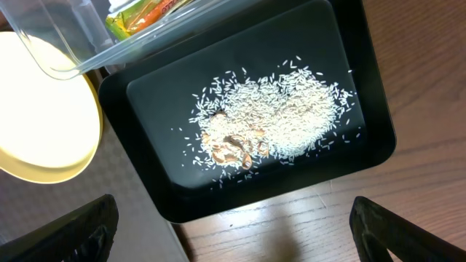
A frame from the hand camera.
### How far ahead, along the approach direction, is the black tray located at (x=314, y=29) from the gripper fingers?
19.4 centimetres.

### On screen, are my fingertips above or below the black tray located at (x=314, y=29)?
Below.

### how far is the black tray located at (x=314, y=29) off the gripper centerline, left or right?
8.6 centimetres to the right.

